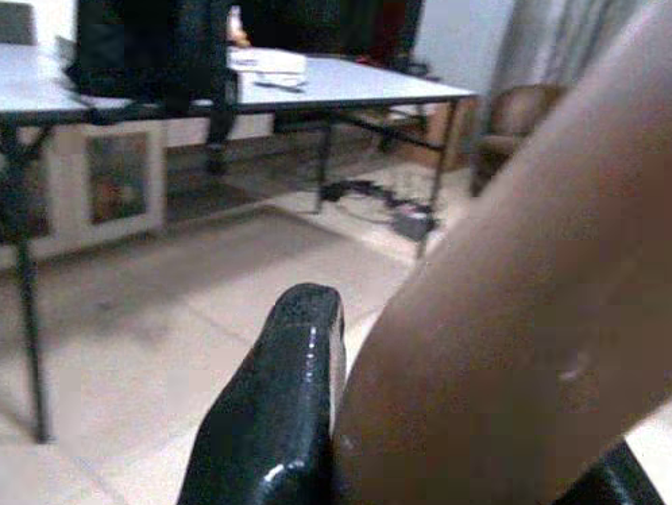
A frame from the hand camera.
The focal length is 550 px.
Prompt: Quick one: depth of the surface at (7, 150) (centimeters)? Reply in plain English.
Response: I'd estimate 84 centimetres.

Prompt: Quick one: depth of the tan dustpan handle @ (556, 304) (centimeters)? Reply in plain English.
Response: I'd estimate 6 centimetres.

Prompt: Quick one: depth of the surface at (535, 265) (centimeters)? Reply in plain English.
Response: I'd estimate 6 centimetres.

Prompt: Quick one: depth of the surface at (570, 173) (centimeters)? Reply in plain English.
Response: I'd estimate 6 centimetres.

Prompt: Quick one: depth of the surface at (24, 317) (centimeters)? Reply in plain English.
Response: I'd estimate 95 centimetres.

Prompt: Quick one: depth of the surface at (522, 277) (centimeters)? Reply in plain English.
Response: I'd estimate 6 centimetres.

Prompt: Camera distance of the surface at (74, 35) (centimeters)? Reply in plain English.
Response: I'd estimate 93 centimetres.

